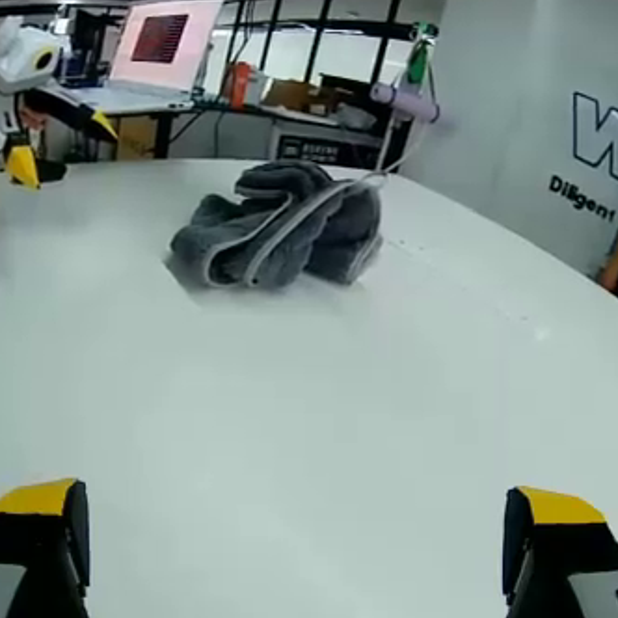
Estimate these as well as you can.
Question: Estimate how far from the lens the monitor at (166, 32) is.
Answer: The depth is 26 inches.

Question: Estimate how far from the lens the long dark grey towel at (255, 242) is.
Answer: The depth is 15 inches.

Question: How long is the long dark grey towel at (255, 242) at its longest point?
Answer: Best guess, 9 inches.

